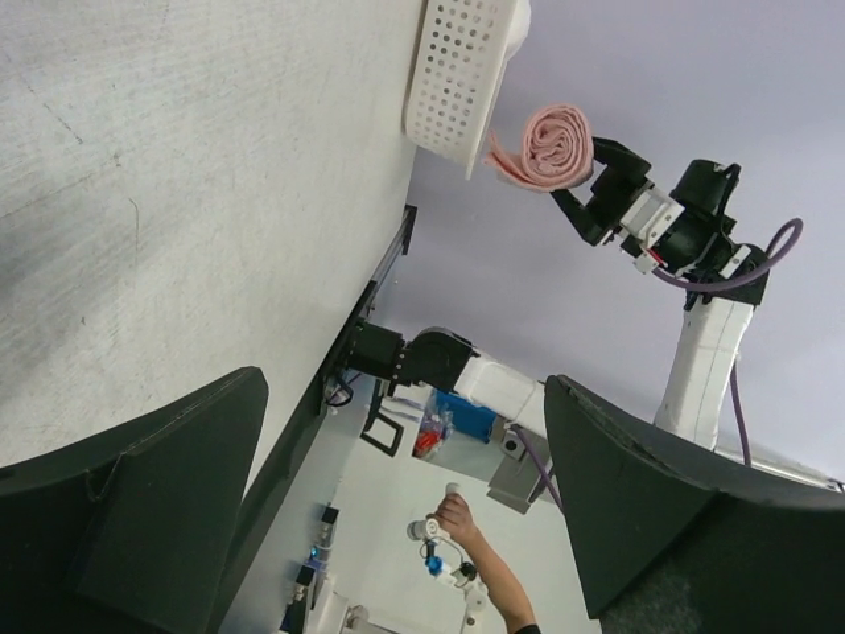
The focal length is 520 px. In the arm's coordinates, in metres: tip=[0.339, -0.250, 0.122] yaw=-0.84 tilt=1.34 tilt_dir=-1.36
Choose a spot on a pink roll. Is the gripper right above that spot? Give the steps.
Pink roll: pixel (548, 147)
Going straight down, the gripper lands at: (64, 284)
Offset right in the image ≈ 0.278 m
Offset up in the image ≈ -0.324 m, ignoring height (the point only appears above the landing spot because of the viewpoint)
Image right, in the arm's axes = (cos(yaw), sin(yaw)) = (cos(-0.84), sin(-0.84)) = (0.667, -0.745)
Image up, in the arm's axes = (-sin(yaw), cos(yaw)) = (0.745, 0.667)
Move = offset right · image right + offset up · image up = 0.278 · (0.667, -0.745) + (-0.324) · (0.745, 0.667) = (-0.056, -0.423) m
Goal = tip + move = (0.339, -0.250) + (-0.056, -0.423) = (0.283, -0.673) m
Distance to move = √((-0.056)² + (-0.423)²) = 0.427 m
Lined up (within 0.02 m)? 0.427 ≥ 0.02, so no
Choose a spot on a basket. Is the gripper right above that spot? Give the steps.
Basket: pixel (456, 73)
Going straight down, the gripper lands at: (64, 284)
Offset right in the image ≈ 0.315 m
Offset up in the image ≈ -0.300 m, ignoring height (the point only appears above the landing spot because of the viewpoint)
Image right, in the arm's axes = (cos(yaw), sin(yaw)) = (cos(-0.84), sin(-0.84)) = (0.667, -0.745)
Image up, in the arm's axes = (-sin(yaw), cos(yaw)) = (0.745, 0.667)
Move = offset right · image right + offset up · image up = 0.315 · (0.667, -0.745) + (-0.300) · (0.745, 0.667) = (-0.013, -0.435) m
Goal = tip + move = (0.339, -0.250) + (-0.013, -0.435) = (0.326, -0.685) m
Distance to move = √((-0.013)² + (-0.435)²) = 0.435 m
Lined up (within 0.02 m)? 0.435 ≥ 0.02, so no
